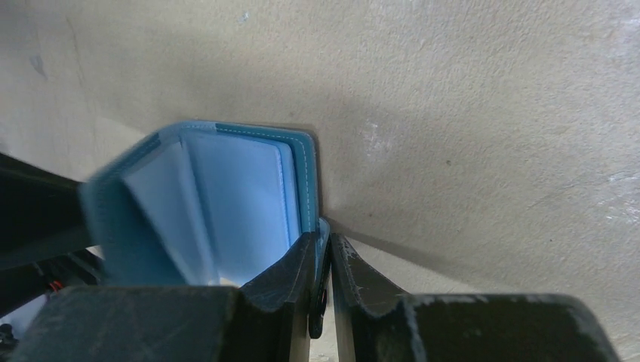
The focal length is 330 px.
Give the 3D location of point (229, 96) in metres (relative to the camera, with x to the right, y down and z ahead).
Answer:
(-0.046, -0.043, 0.156)

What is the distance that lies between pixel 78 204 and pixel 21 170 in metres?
0.022

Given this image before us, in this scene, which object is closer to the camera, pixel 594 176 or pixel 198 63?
pixel 594 176

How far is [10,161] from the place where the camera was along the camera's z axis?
0.124 metres

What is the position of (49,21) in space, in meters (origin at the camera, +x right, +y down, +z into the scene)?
(-0.170, -0.101, 0.199)

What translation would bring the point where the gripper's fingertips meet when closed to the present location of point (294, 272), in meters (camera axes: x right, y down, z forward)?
(-0.007, -0.001, -0.054)

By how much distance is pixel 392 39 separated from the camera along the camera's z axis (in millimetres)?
113

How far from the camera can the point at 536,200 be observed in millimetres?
112

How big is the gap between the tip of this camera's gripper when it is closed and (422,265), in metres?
0.045

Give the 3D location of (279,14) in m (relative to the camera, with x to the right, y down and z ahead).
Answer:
(-0.018, -0.067, 0.128)

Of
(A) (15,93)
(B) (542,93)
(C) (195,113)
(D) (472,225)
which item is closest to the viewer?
(B) (542,93)

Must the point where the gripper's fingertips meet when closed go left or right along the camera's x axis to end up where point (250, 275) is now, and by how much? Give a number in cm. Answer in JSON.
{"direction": "left", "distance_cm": 4.1}

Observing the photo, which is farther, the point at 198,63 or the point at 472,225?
the point at 198,63

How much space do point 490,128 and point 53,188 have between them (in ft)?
0.540

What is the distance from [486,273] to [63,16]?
26.4 cm

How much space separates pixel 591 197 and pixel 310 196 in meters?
0.102

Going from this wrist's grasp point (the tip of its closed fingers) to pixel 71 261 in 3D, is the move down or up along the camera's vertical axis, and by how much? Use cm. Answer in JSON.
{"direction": "down", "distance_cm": 5.4}

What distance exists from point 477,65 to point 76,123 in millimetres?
262

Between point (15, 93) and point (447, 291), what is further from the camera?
point (15, 93)

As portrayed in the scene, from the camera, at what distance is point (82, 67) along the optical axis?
203 mm

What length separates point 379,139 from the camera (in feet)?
0.427

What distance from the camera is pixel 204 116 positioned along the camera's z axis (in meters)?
0.170

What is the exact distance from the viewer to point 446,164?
12.2 cm

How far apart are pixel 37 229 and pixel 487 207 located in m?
0.177

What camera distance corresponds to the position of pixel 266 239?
0.169 meters

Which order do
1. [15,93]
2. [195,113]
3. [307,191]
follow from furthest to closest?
[15,93]
[195,113]
[307,191]

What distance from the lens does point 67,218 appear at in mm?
135
